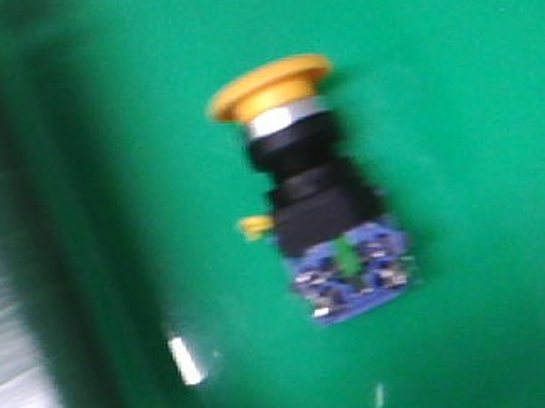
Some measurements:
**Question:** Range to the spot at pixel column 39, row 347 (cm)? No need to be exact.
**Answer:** 20cm

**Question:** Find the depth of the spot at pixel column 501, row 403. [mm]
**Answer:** 256mm

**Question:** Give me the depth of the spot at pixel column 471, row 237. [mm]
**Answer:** 265mm

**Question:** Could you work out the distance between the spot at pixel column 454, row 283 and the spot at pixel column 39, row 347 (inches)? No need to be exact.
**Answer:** 5in

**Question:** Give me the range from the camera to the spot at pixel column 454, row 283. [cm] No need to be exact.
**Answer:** 26cm

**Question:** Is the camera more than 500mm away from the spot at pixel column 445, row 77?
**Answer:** No

